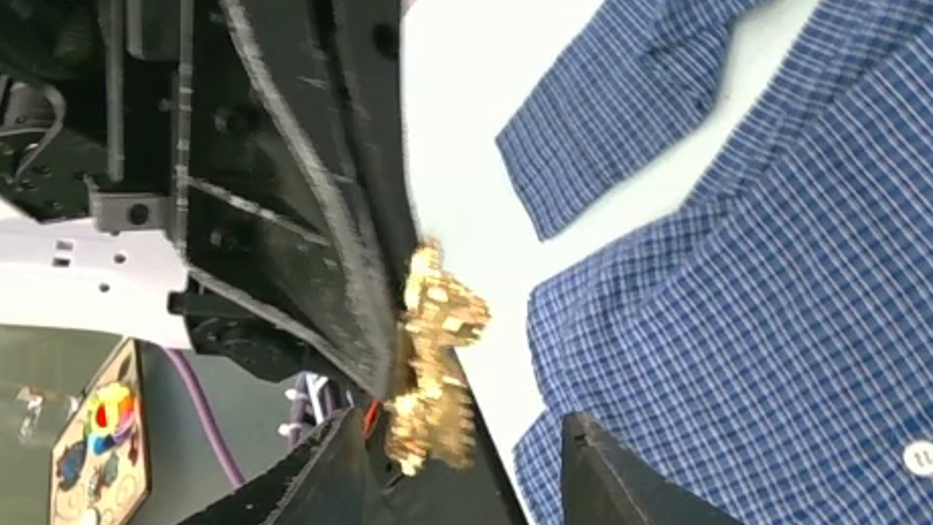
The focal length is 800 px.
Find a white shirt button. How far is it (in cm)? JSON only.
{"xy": [925, 461], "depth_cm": 29.3}
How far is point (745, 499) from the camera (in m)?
0.333
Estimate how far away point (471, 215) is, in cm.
52.7
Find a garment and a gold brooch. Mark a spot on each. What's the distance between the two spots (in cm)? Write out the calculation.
Garment: at (875, 280), depth: about 31.9 cm
Gold brooch: at (447, 319), depth: about 14.7 cm
Gap across the image: about 17.0 cm
Depth gap = 31.9 - 14.7 = 17.2 cm
Distance = sqrt(gap across the image^2 + depth gap^2) = sqrt(17.0^2 + 17.2^2) = 24.2 cm
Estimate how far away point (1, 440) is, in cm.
90.2
